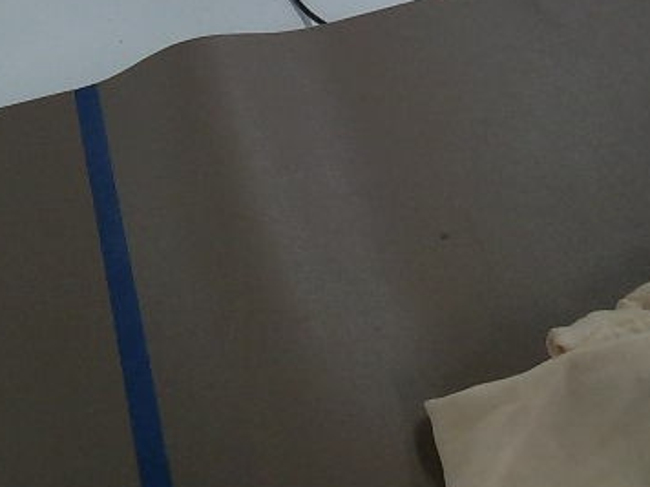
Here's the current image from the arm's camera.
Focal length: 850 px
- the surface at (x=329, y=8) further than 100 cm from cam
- No.
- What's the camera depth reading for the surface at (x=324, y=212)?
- 32.5 cm.
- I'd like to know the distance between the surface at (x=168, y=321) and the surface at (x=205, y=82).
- 10.8 cm.
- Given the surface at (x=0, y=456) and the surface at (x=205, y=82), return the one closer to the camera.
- The surface at (x=0, y=456).
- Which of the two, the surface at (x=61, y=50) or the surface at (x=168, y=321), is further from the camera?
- The surface at (x=61, y=50).
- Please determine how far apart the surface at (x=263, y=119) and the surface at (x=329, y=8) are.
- 19.7 cm.
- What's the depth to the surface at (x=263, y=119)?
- 34.7 cm.
